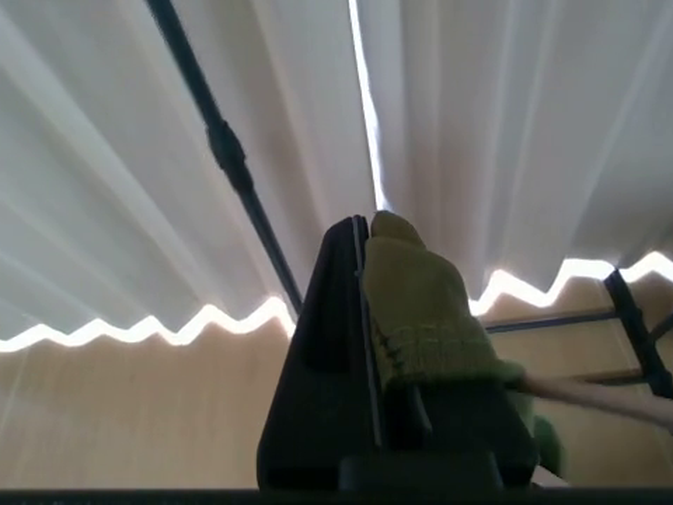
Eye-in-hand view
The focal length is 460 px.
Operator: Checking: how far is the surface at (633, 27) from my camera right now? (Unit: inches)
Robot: 23.9
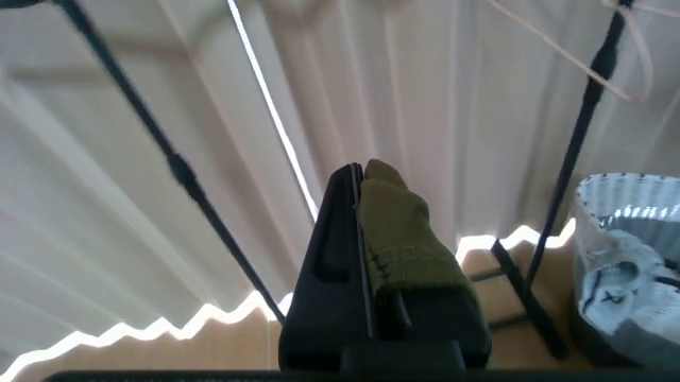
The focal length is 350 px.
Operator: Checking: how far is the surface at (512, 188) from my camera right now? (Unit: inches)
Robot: 41.5
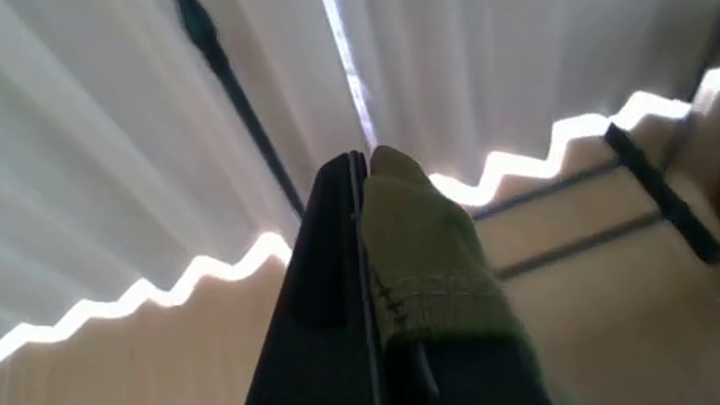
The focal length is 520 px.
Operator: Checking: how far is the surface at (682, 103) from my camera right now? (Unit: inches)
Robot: 52.0
